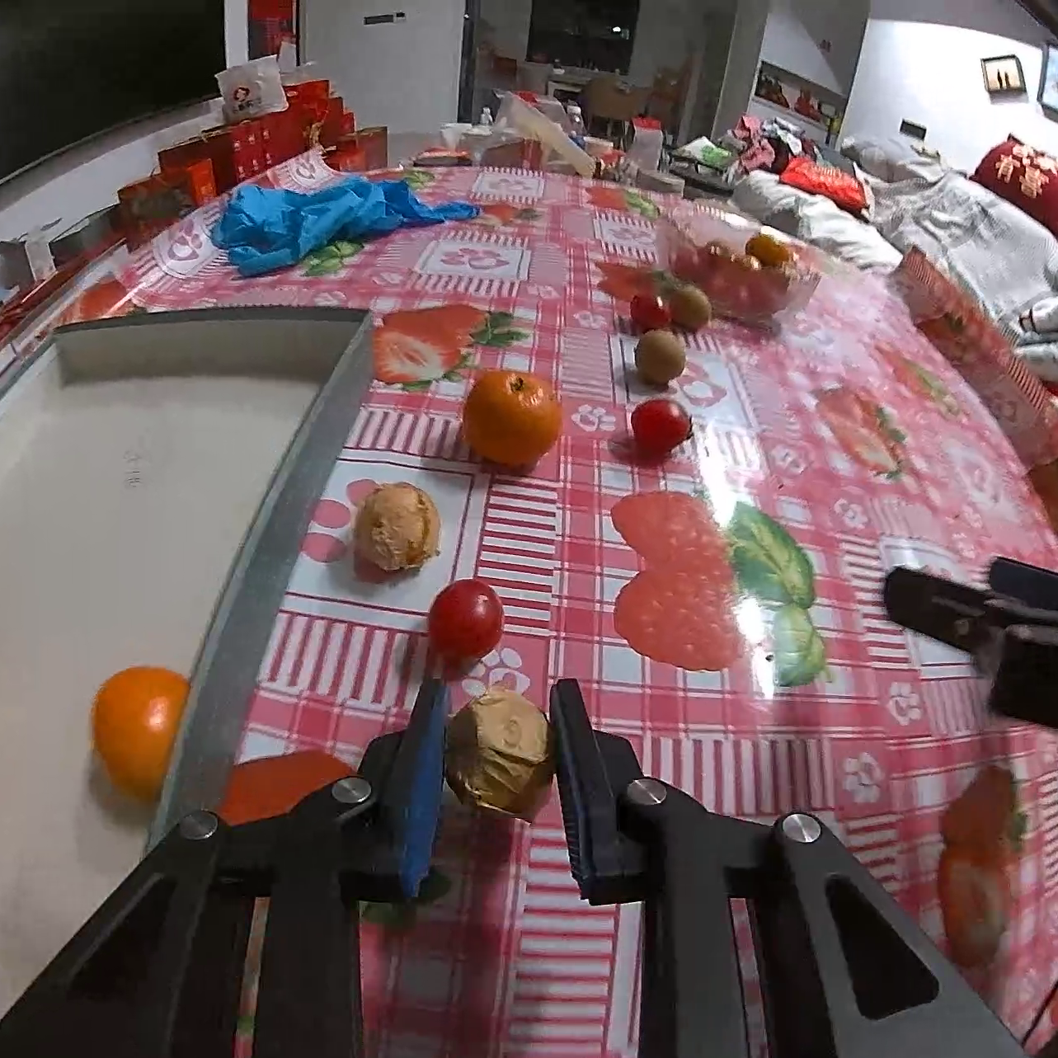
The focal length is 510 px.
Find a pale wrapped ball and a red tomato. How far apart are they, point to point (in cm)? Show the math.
Pale wrapped ball: pixel (397, 525), depth ≈ 14.8 cm
Red tomato: pixel (467, 617), depth ≈ 13.5 cm
Difference across the image ≈ 3.3 cm
Depth difference = 14.8 − 13.5 = 1.3 cm
Straight-line distance = √(difference across the image² + depth difference²) = √(3.3² + 1.3²) = 3.5 cm
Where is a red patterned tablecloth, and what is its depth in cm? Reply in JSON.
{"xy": [785, 463], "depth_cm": 21.1}
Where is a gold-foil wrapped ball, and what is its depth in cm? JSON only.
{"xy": [500, 759], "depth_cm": 9.6}
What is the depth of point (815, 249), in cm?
47.0
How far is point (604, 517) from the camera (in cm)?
18.2
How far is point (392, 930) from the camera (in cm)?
10.2
